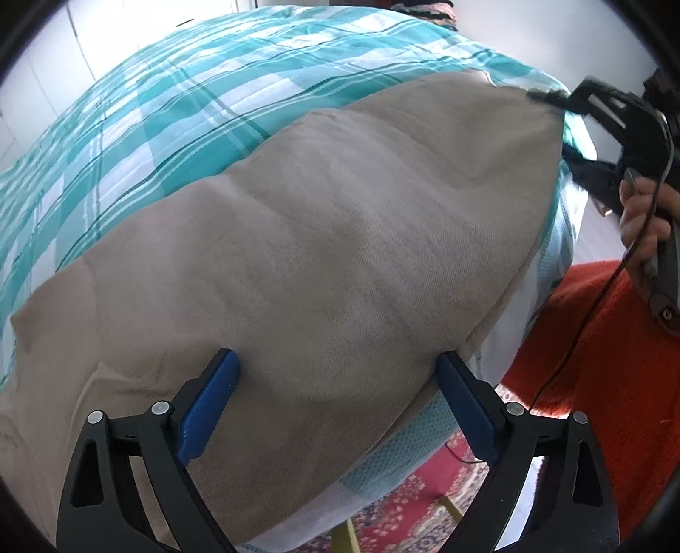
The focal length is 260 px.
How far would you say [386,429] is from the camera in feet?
0.29

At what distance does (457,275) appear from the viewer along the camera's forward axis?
0.351 ft

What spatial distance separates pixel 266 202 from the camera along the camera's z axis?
5.20 inches

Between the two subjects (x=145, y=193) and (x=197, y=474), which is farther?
(x=145, y=193)

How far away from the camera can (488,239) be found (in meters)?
0.11

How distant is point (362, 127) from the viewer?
0.17 meters

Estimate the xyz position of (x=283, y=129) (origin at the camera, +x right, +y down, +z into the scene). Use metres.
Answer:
(-0.039, -0.111, 0.168)

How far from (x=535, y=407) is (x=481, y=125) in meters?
0.27

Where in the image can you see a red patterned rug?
(408, 506)

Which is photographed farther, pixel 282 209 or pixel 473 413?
pixel 282 209

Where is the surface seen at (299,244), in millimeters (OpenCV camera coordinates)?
(-17, -17, 120)

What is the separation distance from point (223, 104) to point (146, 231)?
7.75 inches

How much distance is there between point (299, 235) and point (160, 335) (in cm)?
8.6

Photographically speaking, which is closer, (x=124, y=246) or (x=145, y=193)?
(x=124, y=246)

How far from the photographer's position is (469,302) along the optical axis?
4.09 inches

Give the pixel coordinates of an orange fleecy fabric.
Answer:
(604,349)

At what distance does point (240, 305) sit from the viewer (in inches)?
4.44

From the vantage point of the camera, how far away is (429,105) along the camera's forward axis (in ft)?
0.58

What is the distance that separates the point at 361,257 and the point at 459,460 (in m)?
0.62
